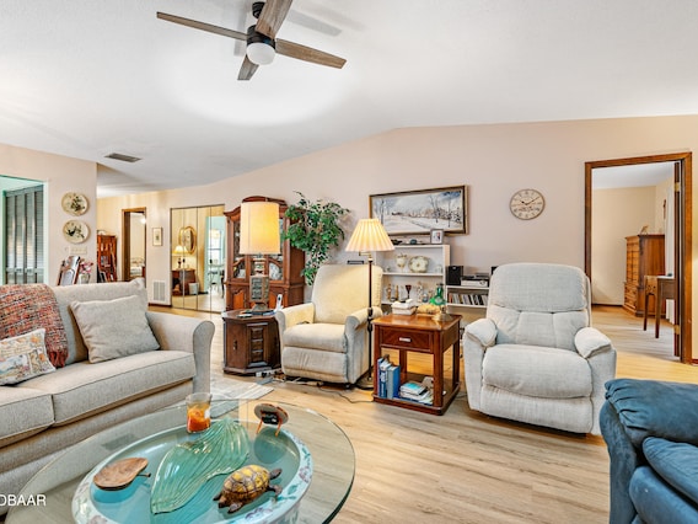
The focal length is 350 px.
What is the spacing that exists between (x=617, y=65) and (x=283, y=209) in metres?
3.78

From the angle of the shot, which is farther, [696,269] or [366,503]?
[696,269]

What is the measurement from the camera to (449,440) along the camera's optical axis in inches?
84.5

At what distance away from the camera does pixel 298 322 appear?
127 inches

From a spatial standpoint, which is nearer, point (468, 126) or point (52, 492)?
point (52, 492)

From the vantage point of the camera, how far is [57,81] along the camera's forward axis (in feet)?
9.18

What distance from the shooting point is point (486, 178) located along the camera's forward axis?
13.3ft

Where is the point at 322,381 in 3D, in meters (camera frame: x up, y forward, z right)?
(-1.05, 3.09, -0.24)

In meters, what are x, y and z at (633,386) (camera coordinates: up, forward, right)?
(-0.41, 1.19, 0.94)

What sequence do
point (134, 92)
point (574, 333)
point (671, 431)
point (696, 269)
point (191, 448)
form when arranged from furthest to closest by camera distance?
point (696, 269) > point (134, 92) > point (574, 333) > point (191, 448) > point (671, 431)

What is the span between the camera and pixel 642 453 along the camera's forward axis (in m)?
1.09

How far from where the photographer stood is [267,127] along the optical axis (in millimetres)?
4008

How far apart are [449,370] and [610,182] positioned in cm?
560

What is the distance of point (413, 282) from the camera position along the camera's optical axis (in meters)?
4.41

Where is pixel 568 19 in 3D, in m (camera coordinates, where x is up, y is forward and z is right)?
(1.50, 2.21, 1.35)

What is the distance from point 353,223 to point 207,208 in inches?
124

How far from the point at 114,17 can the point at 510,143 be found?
3719mm

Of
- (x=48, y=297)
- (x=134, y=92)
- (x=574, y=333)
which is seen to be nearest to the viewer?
(x=48, y=297)

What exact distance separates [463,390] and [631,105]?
304cm

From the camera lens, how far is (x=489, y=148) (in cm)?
404

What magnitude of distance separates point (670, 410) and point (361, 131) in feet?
13.1

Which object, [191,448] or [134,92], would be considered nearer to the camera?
[191,448]

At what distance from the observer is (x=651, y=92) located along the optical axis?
308 centimetres
